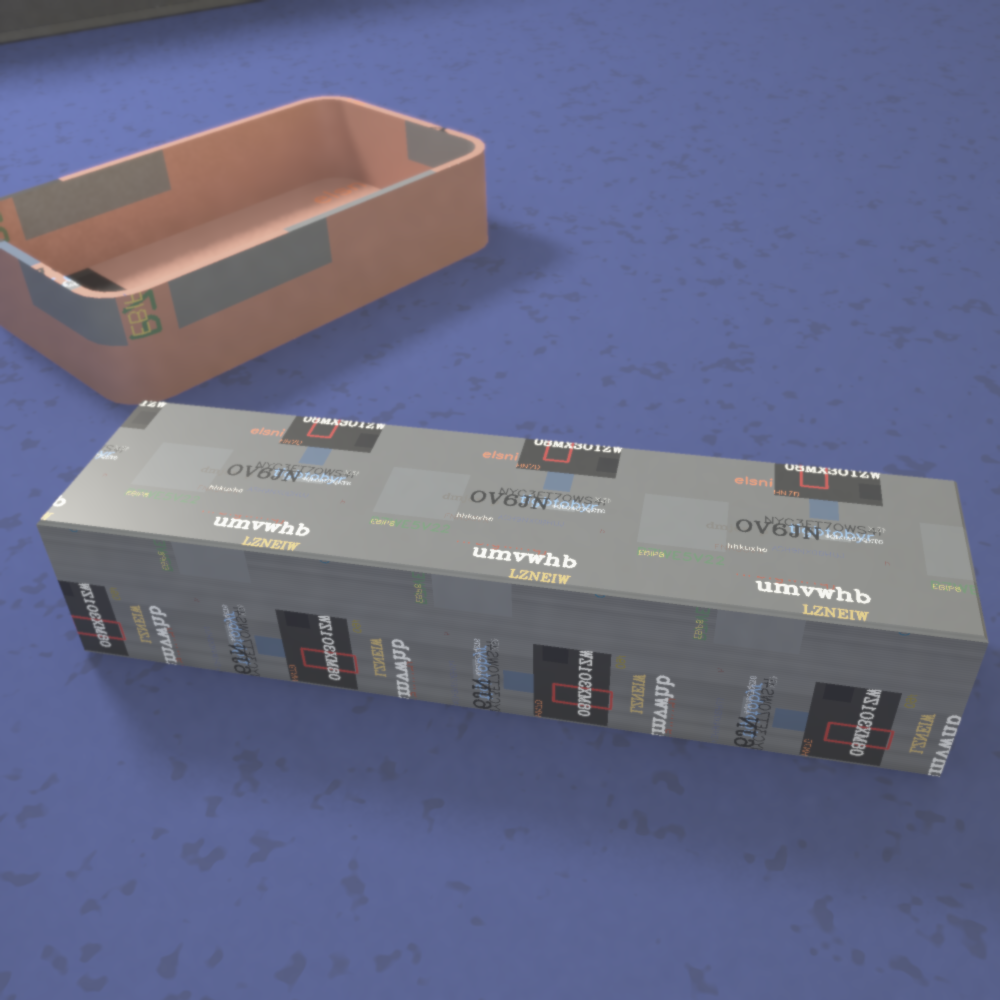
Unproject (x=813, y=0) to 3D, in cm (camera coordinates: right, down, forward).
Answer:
(18.9, -30.1, 64.2)

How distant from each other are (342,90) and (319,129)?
126 mm

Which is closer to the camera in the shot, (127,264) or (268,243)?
(268,243)

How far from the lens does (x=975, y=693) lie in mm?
215

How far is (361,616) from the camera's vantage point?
205 mm

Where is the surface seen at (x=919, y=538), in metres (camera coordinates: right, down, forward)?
(0.077, 0.007, 0.197)

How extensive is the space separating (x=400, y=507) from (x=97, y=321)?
0.134 metres

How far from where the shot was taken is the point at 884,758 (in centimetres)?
19.9

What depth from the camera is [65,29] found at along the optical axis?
0.626m

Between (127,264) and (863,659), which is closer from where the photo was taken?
(863,659)

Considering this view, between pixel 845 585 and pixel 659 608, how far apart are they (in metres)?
0.033

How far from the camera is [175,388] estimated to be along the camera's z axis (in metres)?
0.311

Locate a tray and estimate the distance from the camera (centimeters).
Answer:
(224,211), 40.5 centimeters

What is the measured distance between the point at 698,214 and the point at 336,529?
25.2 cm

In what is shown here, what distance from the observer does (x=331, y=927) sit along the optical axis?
0.179 m

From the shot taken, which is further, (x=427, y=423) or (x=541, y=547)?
(x=427, y=423)

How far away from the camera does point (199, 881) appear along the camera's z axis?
0.613 ft

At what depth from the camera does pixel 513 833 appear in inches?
7.58
